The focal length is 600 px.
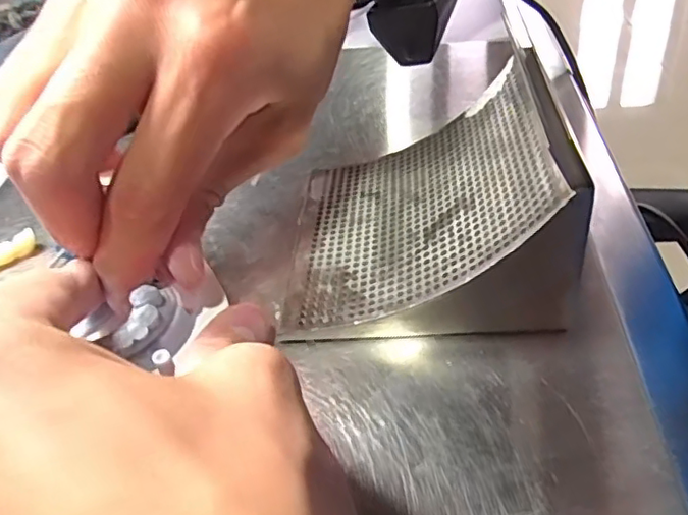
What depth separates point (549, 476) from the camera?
0.162m

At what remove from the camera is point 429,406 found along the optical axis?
0.606 ft

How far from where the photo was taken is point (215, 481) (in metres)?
0.108

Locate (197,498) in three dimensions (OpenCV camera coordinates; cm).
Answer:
(-2.3, 3.9, 10.5)

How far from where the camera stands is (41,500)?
10.4cm

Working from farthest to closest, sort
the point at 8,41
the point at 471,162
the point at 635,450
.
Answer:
the point at 8,41, the point at 471,162, the point at 635,450

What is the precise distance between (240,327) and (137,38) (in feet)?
0.289

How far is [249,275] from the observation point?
23.9cm

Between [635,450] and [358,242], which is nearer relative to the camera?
[635,450]

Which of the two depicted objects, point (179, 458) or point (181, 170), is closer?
point (179, 458)

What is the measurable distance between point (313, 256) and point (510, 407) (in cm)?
9.2

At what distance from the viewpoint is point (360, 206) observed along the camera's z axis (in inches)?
9.73

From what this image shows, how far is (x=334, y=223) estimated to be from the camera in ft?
0.798

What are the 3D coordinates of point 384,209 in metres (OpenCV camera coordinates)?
(0.017, -0.019, 0.240)

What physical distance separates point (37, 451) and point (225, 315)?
0.095m

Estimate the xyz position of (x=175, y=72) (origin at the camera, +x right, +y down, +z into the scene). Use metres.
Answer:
(-0.043, -0.049, 0.168)

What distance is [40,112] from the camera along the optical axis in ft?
0.539

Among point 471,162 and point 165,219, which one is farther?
point 471,162

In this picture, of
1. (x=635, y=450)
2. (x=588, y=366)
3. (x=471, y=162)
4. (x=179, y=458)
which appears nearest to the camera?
(x=179, y=458)

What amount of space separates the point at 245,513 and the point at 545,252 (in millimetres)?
110

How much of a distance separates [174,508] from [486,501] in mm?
90

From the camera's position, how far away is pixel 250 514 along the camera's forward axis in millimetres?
104
